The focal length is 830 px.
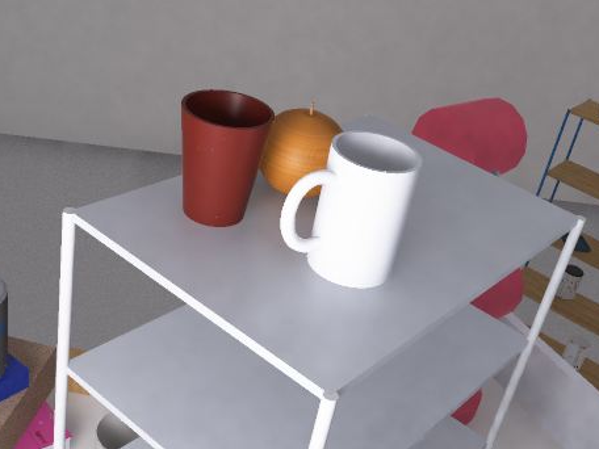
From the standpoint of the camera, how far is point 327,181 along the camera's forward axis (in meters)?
0.576

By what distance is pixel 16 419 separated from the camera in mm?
951

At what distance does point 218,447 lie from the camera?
0.655 m

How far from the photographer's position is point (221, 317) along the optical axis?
0.553 metres

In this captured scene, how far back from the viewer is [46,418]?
101.6 cm

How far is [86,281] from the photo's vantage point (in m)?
2.880

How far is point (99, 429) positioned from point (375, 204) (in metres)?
0.530

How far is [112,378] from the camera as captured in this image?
70.1 cm

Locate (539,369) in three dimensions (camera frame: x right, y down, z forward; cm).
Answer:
(35.3, 21.4, 120.1)

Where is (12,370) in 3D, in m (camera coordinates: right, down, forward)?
(-0.321, 0.165, 0.945)

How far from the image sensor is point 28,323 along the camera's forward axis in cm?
264.2

